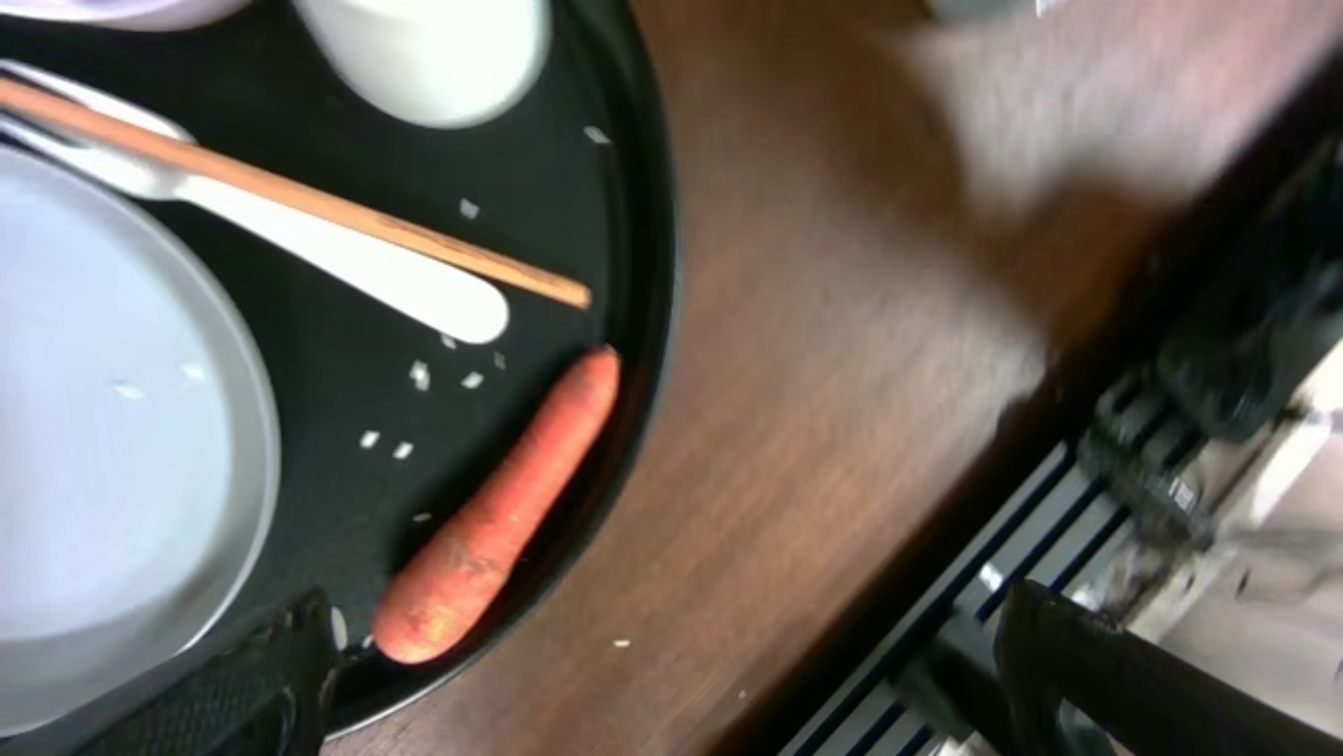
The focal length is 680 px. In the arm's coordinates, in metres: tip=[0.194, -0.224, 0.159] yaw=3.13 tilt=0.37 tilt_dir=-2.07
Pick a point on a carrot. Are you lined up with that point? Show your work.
Carrot: at (450, 580)
Going straight down, the gripper lands at: (596, 420)
Gap right in the image: about -0.049 m
Gap up in the image: about -0.052 m
Image right, in the arm's axes = (cos(yaw), sin(yaw)) = (cos(3.13), sin(3.13)) = (-1.000, 0.012)
Image up, in the arm's axes = (-sin(yaw), cos(yaw)) = (-0.012, -1.000)
Move = gap right * image right + gap up * image up = -0.049 * (-1.000, 0.012) + (-0.052) * (-0.012, -1.000) = (0.050, 0.051) m
Target = tip + move = (0.194, -0.224) + (0.050, 0.051) = (0.244, -0.173) m
Length of the move = sqrt(0.050^2 + 0.051^2) = 0.071 m
Lined up (within 0.02 m)? 0.071 >= 0.02, so no
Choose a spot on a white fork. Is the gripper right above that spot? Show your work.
White fork: at (416, 284)
Going straight down, the gripper lands at: (596, 420)
Gap right in the image: about -0.061 m
Gap up in the image: about 0.046 m
Image right, in the arm's axes = (cos(yaw), sin(yaw)) = (cos(3.13), sin(3.13)) = (-1.000, 0.012)
Image up, in the arm's axes = (-sin(yaw), cos(yaw)) = (-0.012, -1.000)
Move = gap right * image right + gap up * image up = -0.061 * (-1.000, 0.012) + 0.046 * (-0.012, -1.000) = (0.060, -0.047) m
Target = tip + move = (0.194, -0.224) + (0.060, -0.047) = (0.254, -0.271) m
Length of the move = sqrt(0.060^2 + (-0.047)^2) = 0.076 m
Lined up (within 0.02 m)? 0.076 >= 0.02, so no
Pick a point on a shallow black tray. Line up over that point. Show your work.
Shallow black tray: at (576, 198)
Going straight down, the gripper lands at: (596, 420)
Gap right in the image: about -0.006 m
Gap up in the image: about 0.078 m
Image right, in the arm's axes = (cos(yaw), sin(yaw)) = (cos(3.13), sin(3.13)) = (-1.000, 0.012)
Image up, in the arm's axes = (-sin(yaw), cos(yaw)) = (-0.012, -1.000)
Move = gap right * image right + gap up * image up = -0.006 * (-1.000, 0.012) + 0.078 * (-0.012, -1.000) = (0.005, -0.078) m
Target = tip + move = (0.194, -0.224) + (0.005, -0.078) = (0.199, -0.302) m
Length of the move = sqrt(0.005^2 + (-0.078)^2) = 0.078 m
Lined up already (within 0.02 m)? 0.078 >= 0.02, so no
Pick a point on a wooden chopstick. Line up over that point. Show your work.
Wooden chopstick: at (529, 280)
Going straight down, the gripper lands at: (596, 420)
Gap right in the image: about -0.023 m
Gap up in the image: about 0.049 m
Image right, in the arm's axes = (cos(yaw), sin(yaw)) = (cos(3.13), sin(3.13)) = (-1.000, 0.012)
Image up, in the arm's axes = (-sin(yaw), cos(yaw)) = (-0.012, -1.000)
Move = gap right * image right + gap up * image up = -0.023 * (-1.000, 0.012) + 0.049 * (-0.012, -1.000) = (0.022, -0.049) m
Target = tip + move = (0.194, -0.224) + (0.022, -0.049) = (0.216, -0.273) m
Length of the move = sqrt(0.022^2 + (-0.049)^2) = 0.054 m
Lined up already (within 0.02 m)? 0.054 >= 0.02, so no
